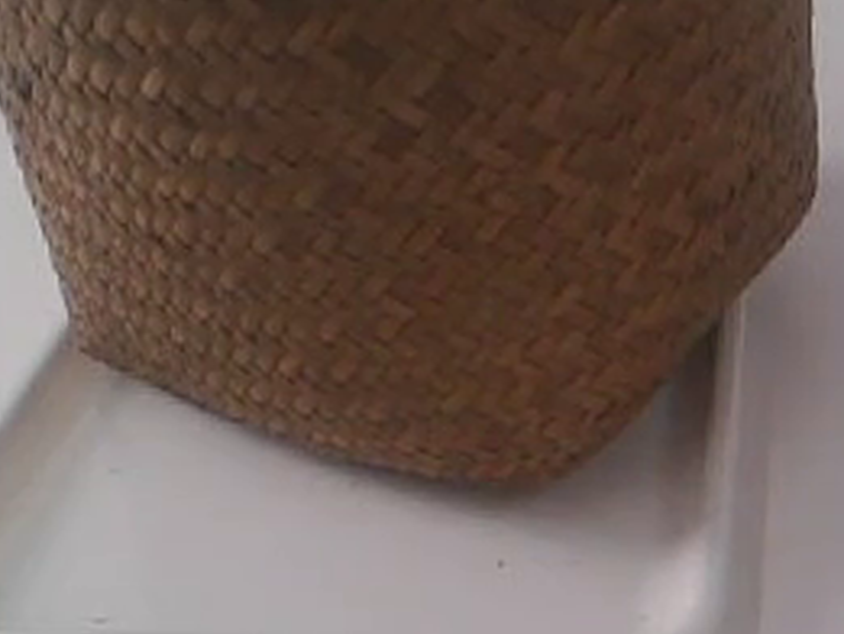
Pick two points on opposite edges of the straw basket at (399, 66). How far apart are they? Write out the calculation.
True size ≈ 20.0 cm
Opposite edges: (8, 121), (813, 121)
Size in pixels = 813 - 8 = 805 px
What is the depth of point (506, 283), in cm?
34.7
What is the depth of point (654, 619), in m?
0.362
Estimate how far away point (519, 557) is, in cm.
38.0
